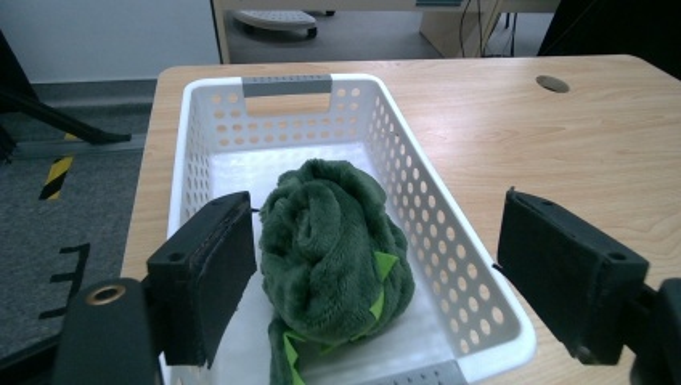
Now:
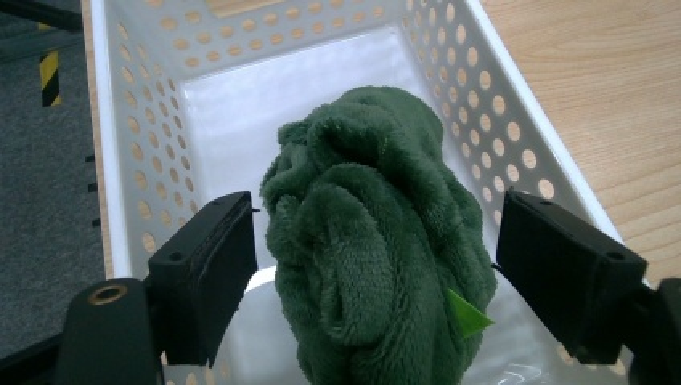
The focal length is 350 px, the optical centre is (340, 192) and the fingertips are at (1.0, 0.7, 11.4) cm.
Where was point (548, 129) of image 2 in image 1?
[452, 202]
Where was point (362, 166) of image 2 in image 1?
[330, 181]
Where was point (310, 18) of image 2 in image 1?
[307, 128]
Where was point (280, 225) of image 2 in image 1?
[275, 213]
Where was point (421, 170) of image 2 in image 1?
[364, 185]
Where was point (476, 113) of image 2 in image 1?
[411, 195]
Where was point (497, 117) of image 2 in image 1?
[422, 195]
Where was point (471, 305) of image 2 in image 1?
[388, 256]
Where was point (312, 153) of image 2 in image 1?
[301, 177]
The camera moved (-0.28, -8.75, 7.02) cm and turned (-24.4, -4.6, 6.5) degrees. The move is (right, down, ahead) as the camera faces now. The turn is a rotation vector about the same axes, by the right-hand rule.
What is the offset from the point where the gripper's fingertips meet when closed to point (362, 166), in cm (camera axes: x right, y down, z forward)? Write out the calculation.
In image 1: (330, 181)
Lens distortion: small
With the camera's turn undone = (330, 181) rotated by (24.4, 4.6, -6.5) degrees = (348, 20)
Shift in y = 20 - 166 = -146 px
Pixels from centre = 20 - 192 = -172 px
Depth = (focal length * move down - pixels from centre * move ahead) / shift = (350 * (-8.75) - (-172) * 7.02) / (-146) = (-3062.5 - (-1207.44)) / (-146) = -1855.06 / (-146) = 12.7 cm
Right of the camera = (x - centre x) * depth / focal length = (362 - 340) * 12.7 / 350 = 0.8 cm
Down from the camera = (y - centre y) * depth / focal length = (166 - 192) * 12.7 / 350 = -0.9 cm
From the fingertips = (right, down, depth) - fingertips = (0.8, -0.9, 12.7) - (1.0, 0.7, 11.4) = (-0.2, -1.6, 1.3) cm
Would the fingertips close on that exact spot? no
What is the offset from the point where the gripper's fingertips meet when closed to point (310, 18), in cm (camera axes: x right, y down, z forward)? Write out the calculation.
In image 1: (307, 128)
Lens distortion: small
With the camera's turn undone = (307, 128) rotated by (24.4, 4.6, -6.5) degrees = (314, -46)
Shift in y = -46 - 18 = -64 px
Pixels from centre = -46 - 192 = -238 px
Depth = (focal length * move down - pixels from centre * move ahead) / shift = (350 * (-8.75) - (-238) * 7.02) / (-64) = (-3062.5 - (-1670.76)) / (-64) = -1391.74 / (-64) = 21.7 cm
Right of the camera = (x - centre x) * depth / focal length = (310 - 340) * 21.7 / 350 = -1.9 cm
Down from the camera = (y - centre y) * depth / focal length = (18 - 192) * 21.7 / 350 = -10.8 cm
From the fingertips = (right, down, depth) - fingertips = (-1.9, -10.8, 21.7) - (1.0, 0.7, 11.4) = (-2.9, -11.5, 10.3) cm
Would the fingertips close on that exact spot? no
